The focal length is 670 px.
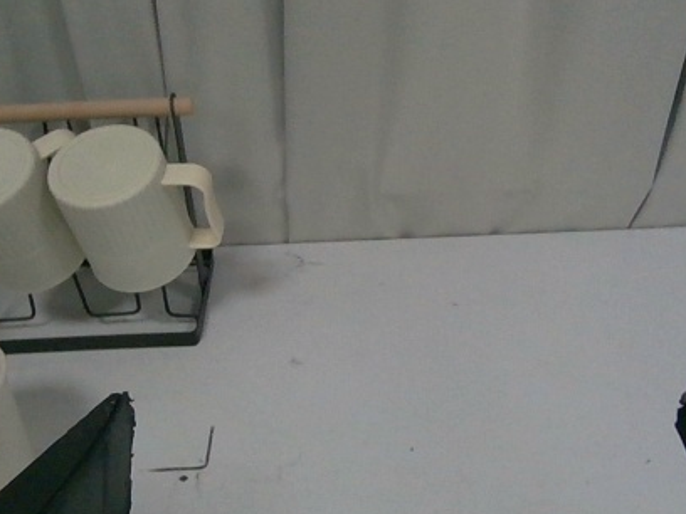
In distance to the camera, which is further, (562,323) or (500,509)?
(562,323)

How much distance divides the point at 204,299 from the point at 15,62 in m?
0.236

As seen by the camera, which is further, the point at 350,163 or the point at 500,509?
the point at 350,163

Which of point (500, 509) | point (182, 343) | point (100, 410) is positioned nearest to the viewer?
point (100, 410)

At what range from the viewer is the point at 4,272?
0.453 meters

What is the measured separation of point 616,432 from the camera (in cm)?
43.6

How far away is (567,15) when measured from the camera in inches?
20.25

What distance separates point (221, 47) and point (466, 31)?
0.190 meters

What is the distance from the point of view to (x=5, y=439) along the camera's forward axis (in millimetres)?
356

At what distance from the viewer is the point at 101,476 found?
9.1 cm

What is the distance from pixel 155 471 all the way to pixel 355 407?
0.135 m

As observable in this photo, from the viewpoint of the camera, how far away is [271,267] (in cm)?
60.2

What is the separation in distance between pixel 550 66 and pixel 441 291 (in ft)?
0.666

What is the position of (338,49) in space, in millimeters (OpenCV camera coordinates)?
(-3, -160, 513)

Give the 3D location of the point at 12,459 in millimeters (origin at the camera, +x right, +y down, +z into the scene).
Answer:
(-182, 112, 364)

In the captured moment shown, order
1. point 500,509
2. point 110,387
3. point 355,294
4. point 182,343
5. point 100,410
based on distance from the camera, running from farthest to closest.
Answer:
point 355,294 > point 182,343 > point 110,387 > point 500,509 > point 100,410

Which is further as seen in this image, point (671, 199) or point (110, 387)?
point (671, 199)

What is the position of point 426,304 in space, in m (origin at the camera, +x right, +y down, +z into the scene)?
(0.068, 0.039, 0.555)

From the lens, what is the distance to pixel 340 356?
499mm

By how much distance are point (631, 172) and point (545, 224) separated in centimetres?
8.8

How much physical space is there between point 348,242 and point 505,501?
305 mm

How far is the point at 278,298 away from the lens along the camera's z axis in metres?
0.562

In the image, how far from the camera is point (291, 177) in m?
0.584
